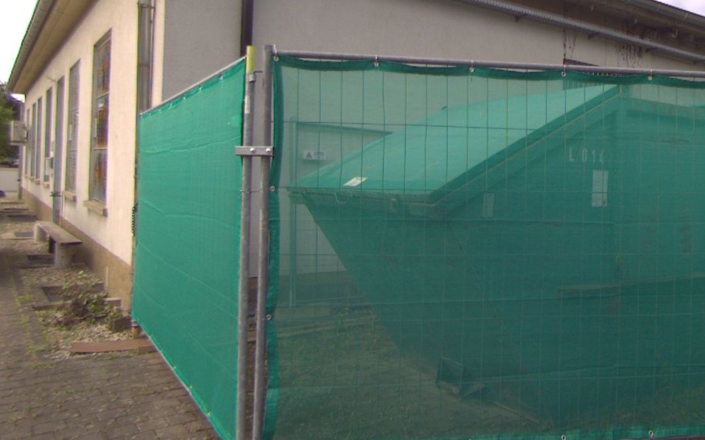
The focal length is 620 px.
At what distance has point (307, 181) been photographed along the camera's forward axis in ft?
9.47

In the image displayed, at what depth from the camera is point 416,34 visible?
7.10 m

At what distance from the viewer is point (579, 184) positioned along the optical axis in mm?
3116

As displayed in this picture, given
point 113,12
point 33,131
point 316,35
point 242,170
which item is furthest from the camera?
point 33,131

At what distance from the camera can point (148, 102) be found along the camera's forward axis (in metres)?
5.22

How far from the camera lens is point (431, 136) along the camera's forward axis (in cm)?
297

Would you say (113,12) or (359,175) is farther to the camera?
(113,12)

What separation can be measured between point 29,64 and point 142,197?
16.3 m

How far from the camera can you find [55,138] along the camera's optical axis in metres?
14.7

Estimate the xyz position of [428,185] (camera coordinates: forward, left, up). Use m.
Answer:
(2.90, -0.36, 0.16)

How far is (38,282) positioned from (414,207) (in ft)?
21.9

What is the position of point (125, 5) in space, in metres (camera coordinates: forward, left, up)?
(7.16, 2.51, 2.32)

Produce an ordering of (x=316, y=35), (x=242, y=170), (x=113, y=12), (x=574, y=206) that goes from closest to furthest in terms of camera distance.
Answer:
1. (x=242, y=170)
2. (x=574, y=206)
3. (x=316, y=35)
4. (x=113, y=12)

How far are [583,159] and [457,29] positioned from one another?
185 inches

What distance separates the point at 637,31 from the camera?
9.20 meters

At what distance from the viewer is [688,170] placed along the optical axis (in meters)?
3.04

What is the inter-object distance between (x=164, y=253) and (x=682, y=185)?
3185 mm

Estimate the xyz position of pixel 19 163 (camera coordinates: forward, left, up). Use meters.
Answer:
(24.76, 12.25, 2.10)

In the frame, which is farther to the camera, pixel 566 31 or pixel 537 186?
pixel 566 31

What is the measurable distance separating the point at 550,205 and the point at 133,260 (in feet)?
12.8

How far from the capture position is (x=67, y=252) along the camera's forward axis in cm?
1092

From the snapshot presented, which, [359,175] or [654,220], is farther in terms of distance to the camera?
[654,220]

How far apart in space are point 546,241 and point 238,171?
5.17 ft
